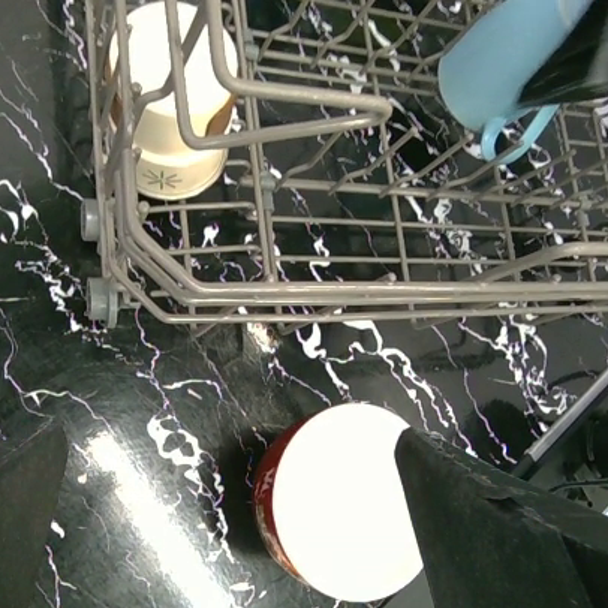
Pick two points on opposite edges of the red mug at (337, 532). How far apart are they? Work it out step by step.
Physical size ≈ 10.5 cm
Endpoints: (325, 410), (344, 600)
Size in the image = √((344 - 325)² + (600 - 410)²) = 191 px
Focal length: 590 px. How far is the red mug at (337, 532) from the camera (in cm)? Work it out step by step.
Distance = focal length × physical size / size in the image = 590 × 10.5 / 191 = 32.4 cm
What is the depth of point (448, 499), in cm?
11.6
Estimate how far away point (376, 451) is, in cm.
34.4
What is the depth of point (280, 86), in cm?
17.5
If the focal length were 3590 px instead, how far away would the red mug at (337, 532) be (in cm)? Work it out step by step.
Distance = focal length × physical size / size in the image = 3590 × 10.5 / 191 = 197.4 cm
